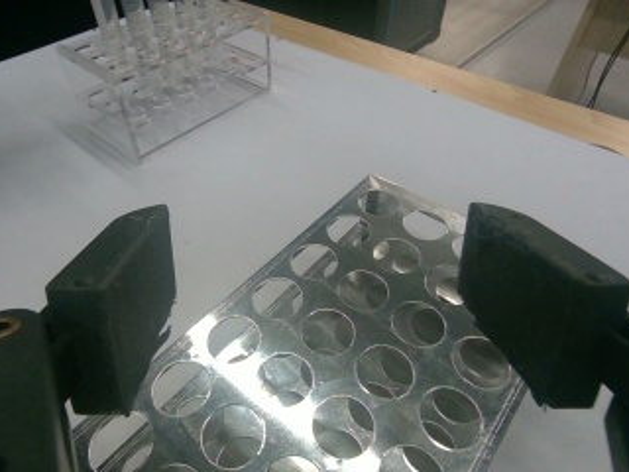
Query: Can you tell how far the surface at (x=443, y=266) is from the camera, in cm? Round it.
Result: 17 cm
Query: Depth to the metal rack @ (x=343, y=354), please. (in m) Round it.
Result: 0.15 m
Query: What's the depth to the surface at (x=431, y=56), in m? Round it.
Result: 2.05 m
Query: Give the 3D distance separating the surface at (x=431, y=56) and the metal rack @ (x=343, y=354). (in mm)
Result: 2170 mm
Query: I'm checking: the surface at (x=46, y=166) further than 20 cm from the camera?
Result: Yes
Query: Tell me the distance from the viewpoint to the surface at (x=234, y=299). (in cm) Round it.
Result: 16 cm
